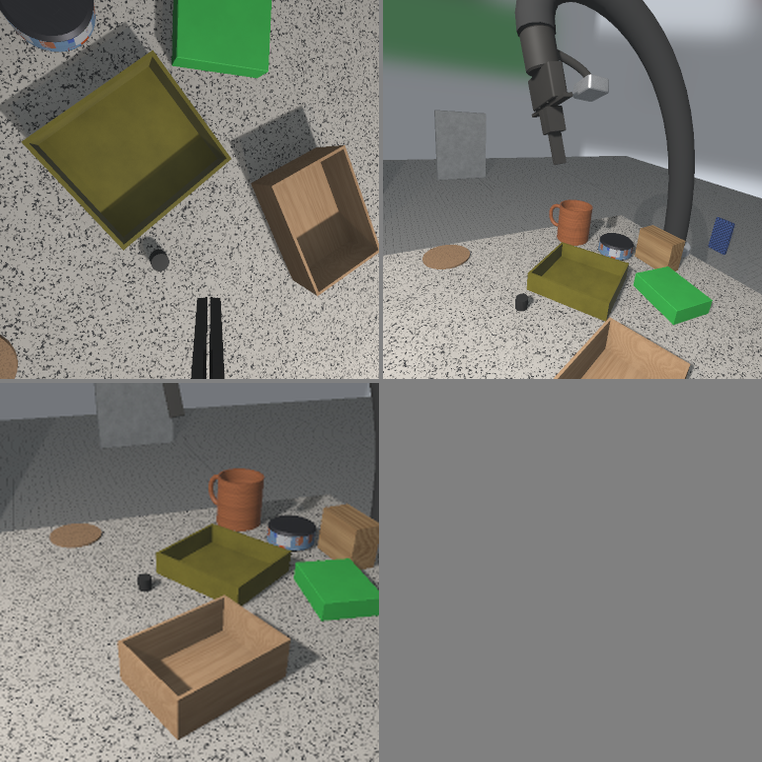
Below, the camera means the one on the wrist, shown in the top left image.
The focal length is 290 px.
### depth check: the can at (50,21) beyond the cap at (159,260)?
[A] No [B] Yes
[A] No

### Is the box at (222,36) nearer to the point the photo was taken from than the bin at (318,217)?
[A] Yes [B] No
[A] Yes

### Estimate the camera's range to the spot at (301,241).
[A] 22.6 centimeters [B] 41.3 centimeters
[B] 41.3 centimeters

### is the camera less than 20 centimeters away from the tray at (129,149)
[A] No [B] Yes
[A] No

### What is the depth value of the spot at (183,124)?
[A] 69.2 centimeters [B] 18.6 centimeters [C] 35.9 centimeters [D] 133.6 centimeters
[C] 35.9 centimeters

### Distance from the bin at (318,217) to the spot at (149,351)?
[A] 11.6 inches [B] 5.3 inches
[A] 11.6 inches

